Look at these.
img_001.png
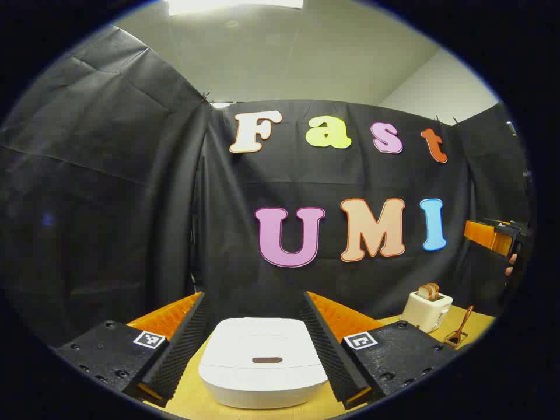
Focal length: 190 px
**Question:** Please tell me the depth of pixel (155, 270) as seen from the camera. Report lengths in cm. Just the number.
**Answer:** 50.8

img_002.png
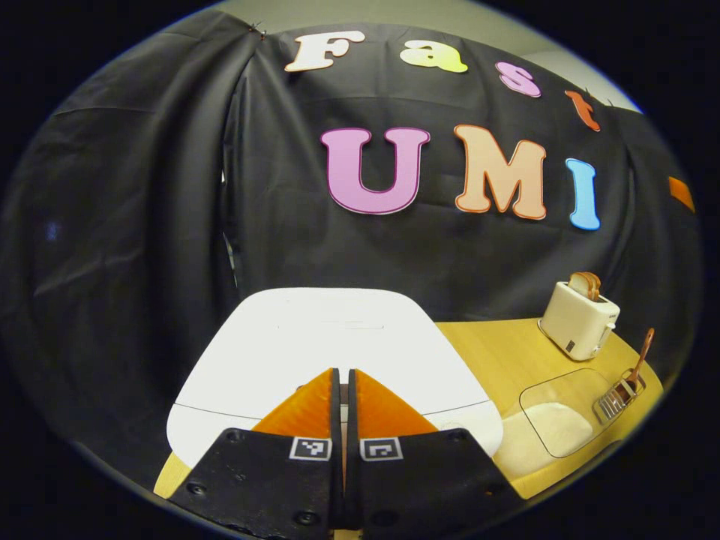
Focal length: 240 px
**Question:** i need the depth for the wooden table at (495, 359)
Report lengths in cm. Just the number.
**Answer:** 44.4

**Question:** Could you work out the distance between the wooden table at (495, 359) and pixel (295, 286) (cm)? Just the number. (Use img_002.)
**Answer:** 55.0

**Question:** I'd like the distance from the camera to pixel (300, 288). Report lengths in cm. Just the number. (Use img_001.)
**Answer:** 68.9

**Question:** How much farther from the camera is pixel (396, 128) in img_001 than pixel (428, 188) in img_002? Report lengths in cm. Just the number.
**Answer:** 29.5

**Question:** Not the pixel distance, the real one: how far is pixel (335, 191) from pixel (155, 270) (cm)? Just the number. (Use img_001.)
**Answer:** 79.9

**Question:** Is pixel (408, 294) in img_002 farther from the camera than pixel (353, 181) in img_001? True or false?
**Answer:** False

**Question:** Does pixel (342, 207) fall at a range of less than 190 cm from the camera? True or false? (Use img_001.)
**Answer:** True

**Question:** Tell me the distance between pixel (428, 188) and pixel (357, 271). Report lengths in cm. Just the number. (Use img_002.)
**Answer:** 30.7

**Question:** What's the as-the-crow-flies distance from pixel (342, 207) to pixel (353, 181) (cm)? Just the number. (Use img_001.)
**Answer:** 16.5

